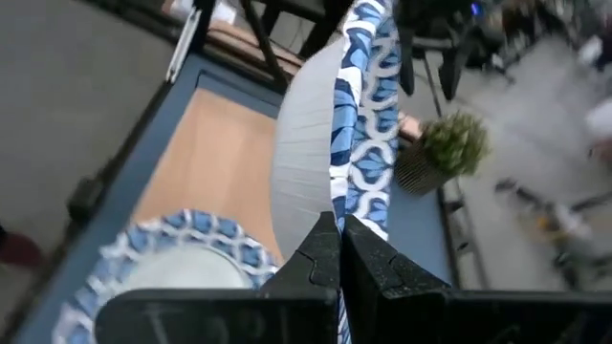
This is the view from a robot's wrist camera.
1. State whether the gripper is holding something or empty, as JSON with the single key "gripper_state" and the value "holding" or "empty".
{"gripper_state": "holding"}
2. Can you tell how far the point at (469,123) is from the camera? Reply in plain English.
Maybe 691 mm.
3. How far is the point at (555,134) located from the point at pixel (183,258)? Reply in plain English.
It's about 5036 mm.
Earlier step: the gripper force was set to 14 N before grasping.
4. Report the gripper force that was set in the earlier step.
The gripper force was set to 14 N.
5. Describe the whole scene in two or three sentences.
A black gripper holds a white dish with a blue patterned rim above a blue-grey table. A similar dish, a flat tan rectangle and a green plant in a pot are also on or near the table. The background is a blurry grey floor with assorted clutter on the right.
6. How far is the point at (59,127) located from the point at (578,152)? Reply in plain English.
It's about 5352 mm.
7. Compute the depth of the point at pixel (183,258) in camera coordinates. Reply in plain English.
Approximately 313 mm.
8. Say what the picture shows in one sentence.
The picture shows a black gripper grasping a blue-and-white patterned dish over a table with a matching dish and a potted plant.
